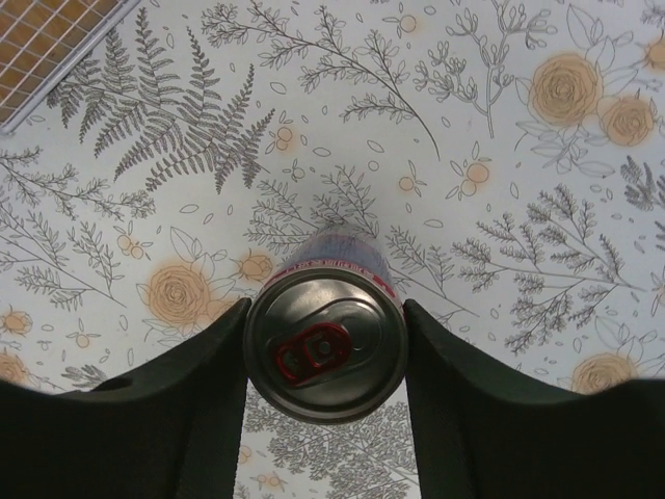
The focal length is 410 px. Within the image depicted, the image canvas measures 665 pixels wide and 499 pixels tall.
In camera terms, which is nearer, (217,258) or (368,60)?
(368,60)

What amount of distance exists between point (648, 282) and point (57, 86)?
38.1 cm

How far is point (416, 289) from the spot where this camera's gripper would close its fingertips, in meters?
0.119

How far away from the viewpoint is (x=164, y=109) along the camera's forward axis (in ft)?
0.807

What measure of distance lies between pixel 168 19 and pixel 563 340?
12.19 inches

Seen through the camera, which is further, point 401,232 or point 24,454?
point 401,232

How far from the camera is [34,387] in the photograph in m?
0.034

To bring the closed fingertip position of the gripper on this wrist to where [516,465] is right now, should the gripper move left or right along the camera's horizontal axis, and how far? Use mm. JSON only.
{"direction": "right", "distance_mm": 22}

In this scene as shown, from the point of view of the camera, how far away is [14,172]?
258 mm

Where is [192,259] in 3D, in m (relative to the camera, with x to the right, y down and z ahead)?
(-0.090, 0.003, 0.261)

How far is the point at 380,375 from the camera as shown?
12.3 cm

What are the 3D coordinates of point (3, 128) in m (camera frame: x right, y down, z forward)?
(-0.203, -0.078, 0.249)

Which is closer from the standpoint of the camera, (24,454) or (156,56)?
(24,454)

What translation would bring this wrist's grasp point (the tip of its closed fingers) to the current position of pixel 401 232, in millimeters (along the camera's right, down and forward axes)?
(43, -32, 101)

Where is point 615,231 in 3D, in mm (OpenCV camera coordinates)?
(170, -14, 242)

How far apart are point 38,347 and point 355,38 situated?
0.951 ft

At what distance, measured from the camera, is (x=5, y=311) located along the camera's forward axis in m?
0.275

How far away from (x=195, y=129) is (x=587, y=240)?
0.246 m

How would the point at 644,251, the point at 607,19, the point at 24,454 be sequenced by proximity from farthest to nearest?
1. the point at 644,251
2. the point at 607,19
3. the point at 24,454

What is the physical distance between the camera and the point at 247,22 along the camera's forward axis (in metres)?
0.234

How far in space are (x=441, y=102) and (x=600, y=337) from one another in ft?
0.579

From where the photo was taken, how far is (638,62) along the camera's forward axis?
226 millimetres

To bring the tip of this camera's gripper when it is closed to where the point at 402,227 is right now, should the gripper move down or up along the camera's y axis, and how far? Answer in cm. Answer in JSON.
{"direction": "up", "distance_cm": 3.6}

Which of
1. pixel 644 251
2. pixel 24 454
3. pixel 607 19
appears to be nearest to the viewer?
pixel 24 454

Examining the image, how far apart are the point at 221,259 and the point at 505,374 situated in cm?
20.9

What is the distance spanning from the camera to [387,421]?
271 mm

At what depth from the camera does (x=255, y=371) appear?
10.4 centimetres
